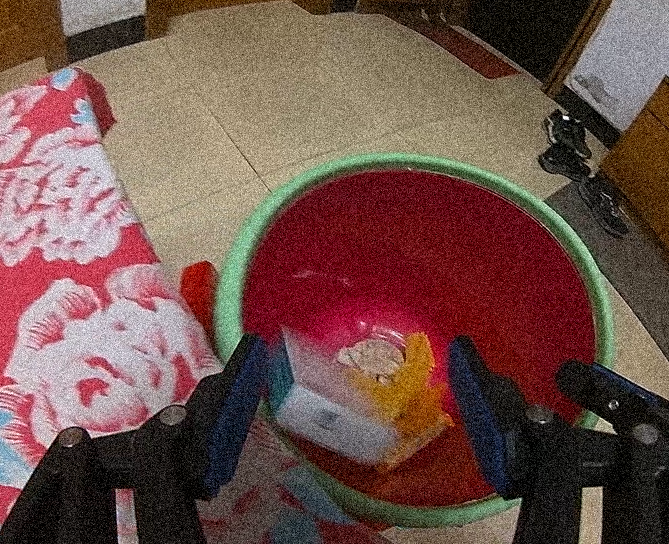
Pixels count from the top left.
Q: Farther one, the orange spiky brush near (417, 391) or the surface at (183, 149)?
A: The surface at (183, 149)
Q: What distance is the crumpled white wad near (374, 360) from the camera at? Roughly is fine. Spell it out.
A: Sixteen inches
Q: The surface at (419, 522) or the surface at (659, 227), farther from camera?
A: The surface at (659, 227)
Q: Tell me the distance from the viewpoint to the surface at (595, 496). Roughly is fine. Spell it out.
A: Twenty-five inches
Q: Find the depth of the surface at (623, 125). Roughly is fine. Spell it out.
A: Fifty-eight inches
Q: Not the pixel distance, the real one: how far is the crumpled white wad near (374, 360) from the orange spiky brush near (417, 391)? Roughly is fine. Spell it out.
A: Two inches
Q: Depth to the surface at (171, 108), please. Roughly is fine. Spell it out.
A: Forty inches
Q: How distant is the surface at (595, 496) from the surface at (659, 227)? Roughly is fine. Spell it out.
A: Forty-five inches
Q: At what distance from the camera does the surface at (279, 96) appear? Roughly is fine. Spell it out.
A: Forty-six inches
